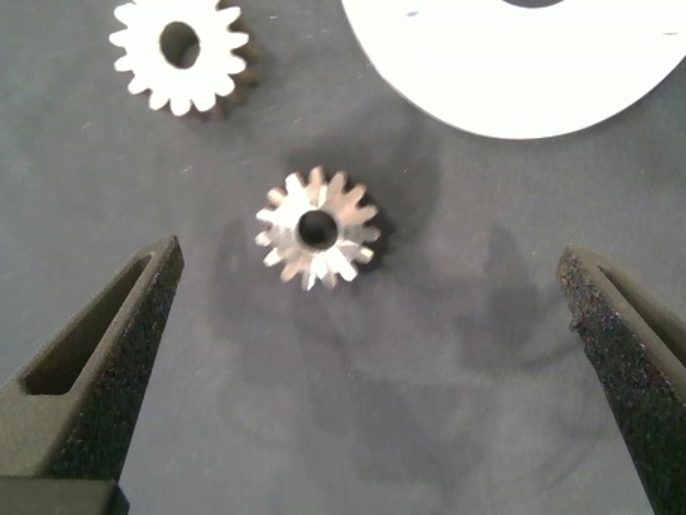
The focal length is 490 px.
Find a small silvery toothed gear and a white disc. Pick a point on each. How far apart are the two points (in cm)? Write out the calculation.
Small silvery toothed gear: at (315, 218), depth: about 17.4 cm
White disc: at (518, 72), depth: about 17.2 cm
Difference in the image plane: about 8.9 cm
Depth difference = 17.4 - 17.2 = 0.2 cm
Straight-line distance = sqrt(difference in the image plane^2 + depth difference^2) = sqrt(8.9^2 + 0.2^2) = 8.9 cm
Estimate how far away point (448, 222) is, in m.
0.194
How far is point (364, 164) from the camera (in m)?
0.188
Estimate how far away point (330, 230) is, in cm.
17.5
